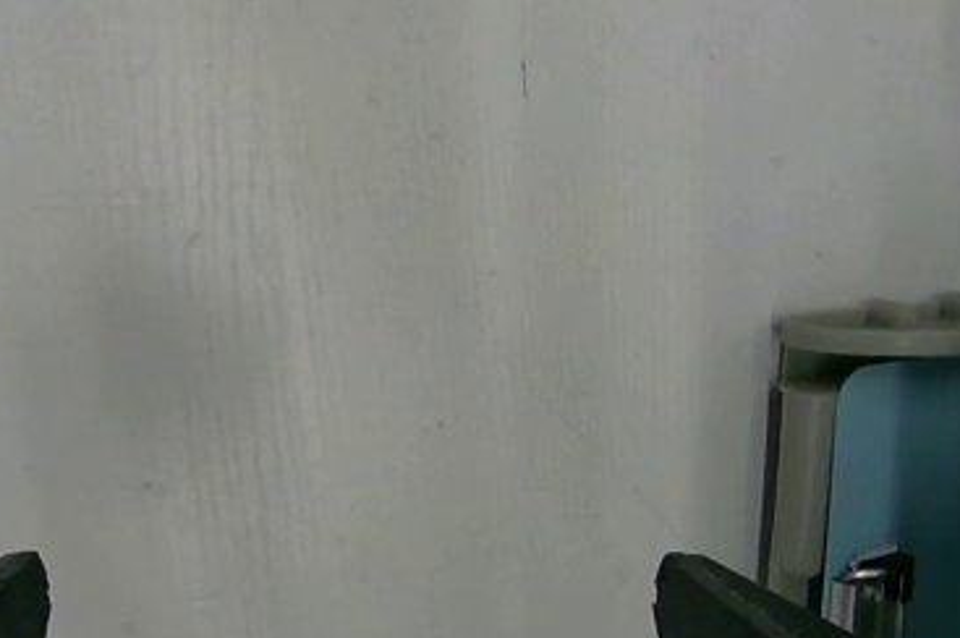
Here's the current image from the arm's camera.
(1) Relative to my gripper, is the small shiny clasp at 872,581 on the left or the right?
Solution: right
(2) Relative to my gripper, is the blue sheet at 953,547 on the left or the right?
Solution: right
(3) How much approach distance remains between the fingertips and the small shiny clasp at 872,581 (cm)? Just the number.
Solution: 9.1
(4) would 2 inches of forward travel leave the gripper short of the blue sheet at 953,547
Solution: yes
